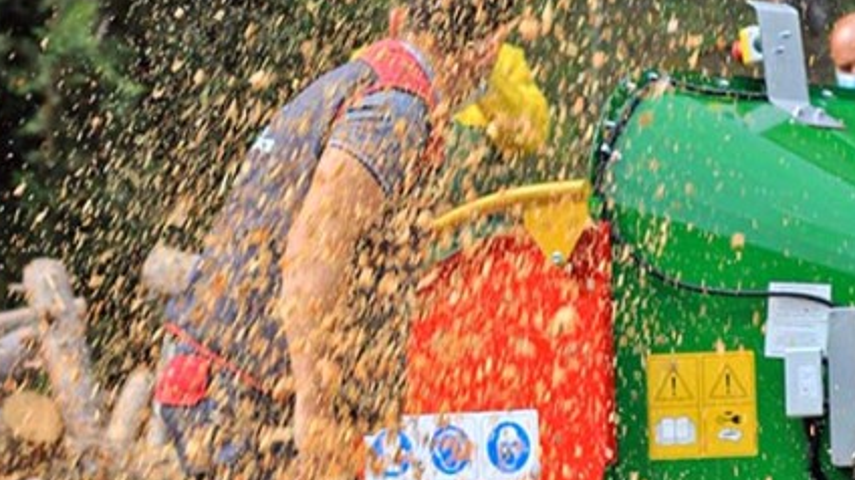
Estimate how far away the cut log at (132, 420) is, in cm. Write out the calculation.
Opposite edges: (151, 369), (108, 458)
Actual span ≈ 31.1 cm
Span in pixels = sqrt((151 - 108)^2 + (458 - 369)^2) = 99 px
Focal length ≈ 6040 px
Distance from the camera = focal length * actual span / span in pixels = 6040 * 31.1 / 99 = 1897.4 cm
